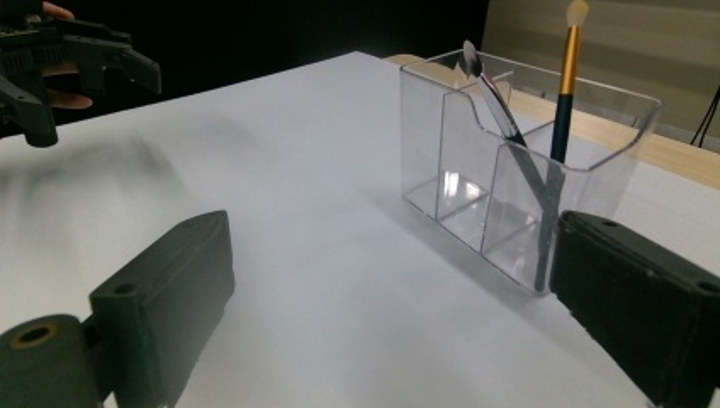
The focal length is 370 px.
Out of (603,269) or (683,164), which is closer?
(603,269)

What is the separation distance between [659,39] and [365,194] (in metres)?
1.318

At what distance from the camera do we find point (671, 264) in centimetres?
6.7

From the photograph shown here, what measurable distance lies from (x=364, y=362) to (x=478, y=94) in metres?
0.162

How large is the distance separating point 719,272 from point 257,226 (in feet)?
0.947

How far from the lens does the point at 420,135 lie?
0.777 feet

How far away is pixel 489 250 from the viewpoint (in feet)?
0.728

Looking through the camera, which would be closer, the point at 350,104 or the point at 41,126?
the point at 41,126

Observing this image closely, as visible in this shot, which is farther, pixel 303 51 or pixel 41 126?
pixel 303 51

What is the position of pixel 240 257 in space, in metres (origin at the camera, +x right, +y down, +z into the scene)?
(-0.080, 0.036, 0.248)

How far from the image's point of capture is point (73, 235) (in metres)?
0.278

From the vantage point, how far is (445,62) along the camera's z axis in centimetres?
24.6

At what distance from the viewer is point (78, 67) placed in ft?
1.023

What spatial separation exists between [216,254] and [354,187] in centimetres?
22.3

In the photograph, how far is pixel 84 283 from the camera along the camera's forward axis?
0.239 meters

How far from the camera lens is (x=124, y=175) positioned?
13.50 inches

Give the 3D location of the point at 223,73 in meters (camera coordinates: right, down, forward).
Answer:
(-0.367, -0.354, 0.995)
